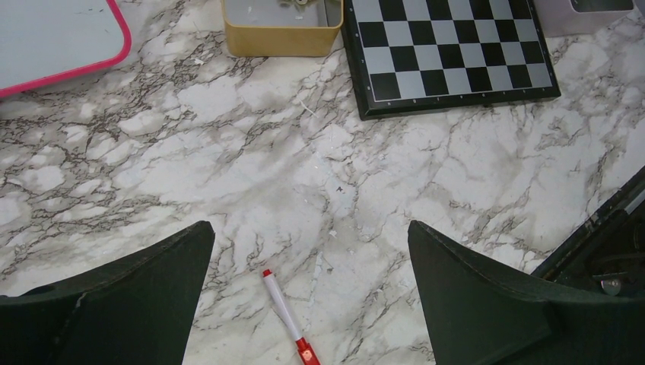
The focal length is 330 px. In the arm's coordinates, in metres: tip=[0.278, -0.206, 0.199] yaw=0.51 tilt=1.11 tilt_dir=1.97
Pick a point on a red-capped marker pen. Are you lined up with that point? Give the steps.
Red-capped marker pen: at (283, 308)
Where the gripper would land if lowered straight down: (273, 245)
Gap right in the picture ~ 0.011 m
Gap up in the picture ~ -0.059 m
Picture right, in the arm's axes = (cos(yaw), sin(yaw)) = (cos(0.51), sin(0.51)) = (0.873, 0.488)
Picture up, in the arm's axes = (-sin(yaw), cos(yaw)) = (-0.488, 0.873)
Move = gap right * picture right + gap up * picture up = 0.011 * (0.873, 0.488) + (-0.059) * (-0.488, 0.873) = (0.038, -0.046) m
Target = tip + move = (0.278, -0.206) + (0.038, -0.046) = (0.316, -0.252) m
Distance to move = sqrt(0.038**2 + (-0.046)**2) = 0.060 m
Lined up (within 0.02 m)? 0.060 >= 0.02, so no
